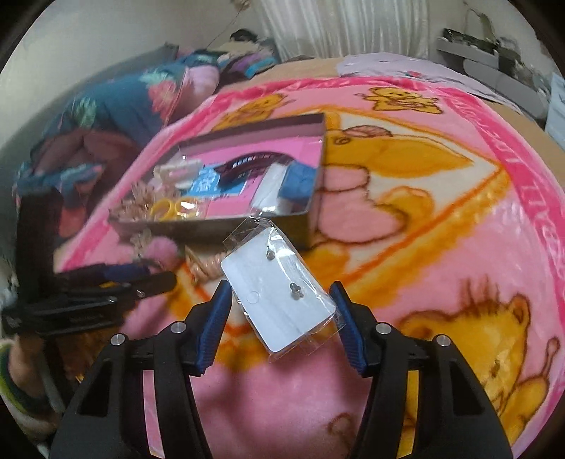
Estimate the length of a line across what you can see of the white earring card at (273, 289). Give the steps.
Real size ≈ 4.2 cm
Endpoints: (243, 311), (306, 266)
Size in pixels = √((306 - 243)² + (311 - 266)²) = 77 px
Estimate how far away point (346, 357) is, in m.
0.116
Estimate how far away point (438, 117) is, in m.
0.296
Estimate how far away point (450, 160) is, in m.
0.212
